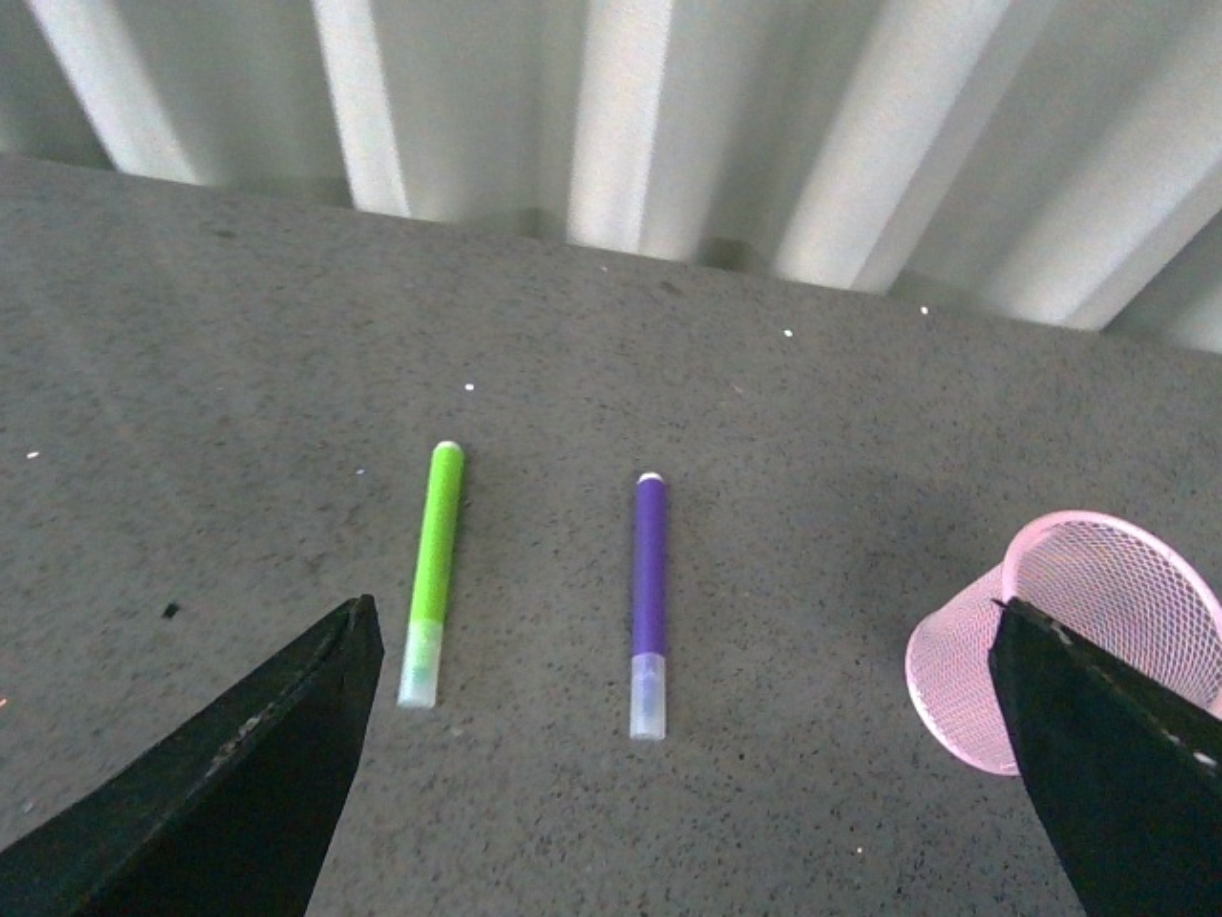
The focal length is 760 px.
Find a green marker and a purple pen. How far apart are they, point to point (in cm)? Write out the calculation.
Green marker: pixel (422, 658), depth ≈ 33.0 cm
Purple pen: pixel (646, 725), depth ≈ 32.6 cm
Gap in the image plane ≈ 10.1 cm
Depth gap = 33.0 - 32.6 = 0.4 cm
Straight-line distance = √(gap in the image plane² + depth gap²) = √(10.1² + 0.4²) = 10.1 cm
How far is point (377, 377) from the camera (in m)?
0.424
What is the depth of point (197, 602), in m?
0.340
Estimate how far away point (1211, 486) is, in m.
0.460
